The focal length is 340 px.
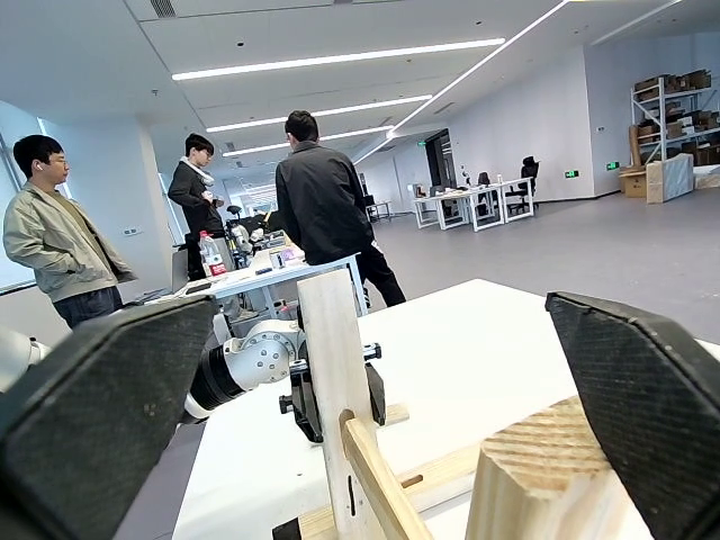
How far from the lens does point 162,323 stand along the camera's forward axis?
0.075 meters

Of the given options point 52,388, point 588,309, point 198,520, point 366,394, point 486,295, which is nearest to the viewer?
point 52,388

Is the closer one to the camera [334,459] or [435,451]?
[334,459]

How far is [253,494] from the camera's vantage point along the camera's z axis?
401mm

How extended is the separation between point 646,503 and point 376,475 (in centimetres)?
14.4

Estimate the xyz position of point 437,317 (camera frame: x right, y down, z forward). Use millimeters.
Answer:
(139, 70, 754)

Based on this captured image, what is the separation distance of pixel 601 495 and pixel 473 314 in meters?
0.658

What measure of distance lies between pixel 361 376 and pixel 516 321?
1.621 feet

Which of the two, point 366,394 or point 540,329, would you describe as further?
point 540,329

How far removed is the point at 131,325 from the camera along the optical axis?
0.066 meters

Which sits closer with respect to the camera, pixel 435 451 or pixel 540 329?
pixel 435 451

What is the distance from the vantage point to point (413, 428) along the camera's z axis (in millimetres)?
438

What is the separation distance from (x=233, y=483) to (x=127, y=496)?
44.1 cm

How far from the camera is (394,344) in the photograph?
0.684 metres

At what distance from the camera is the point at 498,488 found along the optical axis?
8.9 centimetres

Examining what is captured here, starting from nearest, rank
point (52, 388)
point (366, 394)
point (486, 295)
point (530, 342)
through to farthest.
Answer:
1. point (52, 388)
2. point (366, 394)
3. point (530, 342)
4. point (486, 295)

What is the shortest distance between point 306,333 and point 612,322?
7.03 inches

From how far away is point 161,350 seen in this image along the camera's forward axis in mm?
74

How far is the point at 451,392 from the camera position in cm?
48.6

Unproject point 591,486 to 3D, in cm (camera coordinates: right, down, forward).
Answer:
(5.1, 4.7, 8.0)

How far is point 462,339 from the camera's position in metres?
0.630

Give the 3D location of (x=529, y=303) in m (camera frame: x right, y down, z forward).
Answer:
(0.313, 0.035, 0.692)

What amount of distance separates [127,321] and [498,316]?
67.8cm
